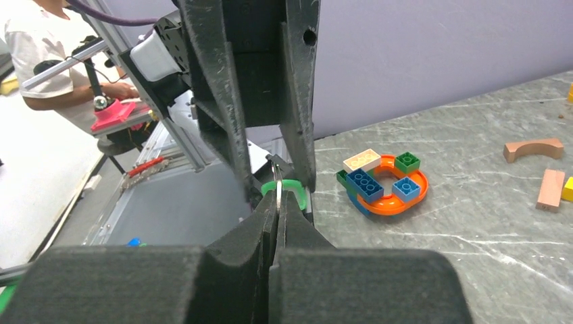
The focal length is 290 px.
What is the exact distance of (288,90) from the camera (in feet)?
0.513

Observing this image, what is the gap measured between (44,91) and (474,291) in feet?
4.809

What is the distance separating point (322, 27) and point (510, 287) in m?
0.550

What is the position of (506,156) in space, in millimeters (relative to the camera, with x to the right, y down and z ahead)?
(381, -8, 515)

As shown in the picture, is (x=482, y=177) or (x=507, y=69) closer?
(x=482, y=177)

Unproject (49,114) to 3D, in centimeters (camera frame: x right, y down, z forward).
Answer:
(-210.3, -40.2, 251.8)

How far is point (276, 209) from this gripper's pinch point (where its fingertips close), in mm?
35

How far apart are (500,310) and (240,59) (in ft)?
1.373

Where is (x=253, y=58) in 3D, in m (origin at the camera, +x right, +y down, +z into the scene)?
(-0.024, -0.063, 0.181)

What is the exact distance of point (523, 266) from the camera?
15.13 inches

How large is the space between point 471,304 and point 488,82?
55.5cm

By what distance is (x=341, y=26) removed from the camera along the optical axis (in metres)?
0.616

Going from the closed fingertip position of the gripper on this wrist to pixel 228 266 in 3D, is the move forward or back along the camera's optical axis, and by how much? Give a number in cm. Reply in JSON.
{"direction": "back", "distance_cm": 10.6}

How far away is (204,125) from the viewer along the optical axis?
193 millimetres

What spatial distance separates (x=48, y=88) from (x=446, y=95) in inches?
54.47

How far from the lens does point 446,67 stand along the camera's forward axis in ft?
2.218

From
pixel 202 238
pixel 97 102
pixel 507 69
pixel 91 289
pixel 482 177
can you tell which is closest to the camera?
pixel 91 289

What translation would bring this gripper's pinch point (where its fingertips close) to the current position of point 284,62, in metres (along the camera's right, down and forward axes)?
(0.002, -0.072, 0.010)

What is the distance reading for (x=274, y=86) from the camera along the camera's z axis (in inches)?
7.60

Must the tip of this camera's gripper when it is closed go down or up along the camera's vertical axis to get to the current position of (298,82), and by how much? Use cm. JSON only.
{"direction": "up", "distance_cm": 5.9}

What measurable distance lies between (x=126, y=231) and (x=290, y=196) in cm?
70.7

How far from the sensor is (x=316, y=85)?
0.698 metres

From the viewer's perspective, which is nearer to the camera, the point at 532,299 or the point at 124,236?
the point at 532,299

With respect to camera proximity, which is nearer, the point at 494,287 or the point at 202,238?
the point at 494,287

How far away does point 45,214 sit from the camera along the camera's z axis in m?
2.248

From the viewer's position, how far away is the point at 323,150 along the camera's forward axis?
2.305ft

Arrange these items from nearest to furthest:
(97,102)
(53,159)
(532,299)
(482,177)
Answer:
(532,299) → (482,177) → (97,102) → (53,159)
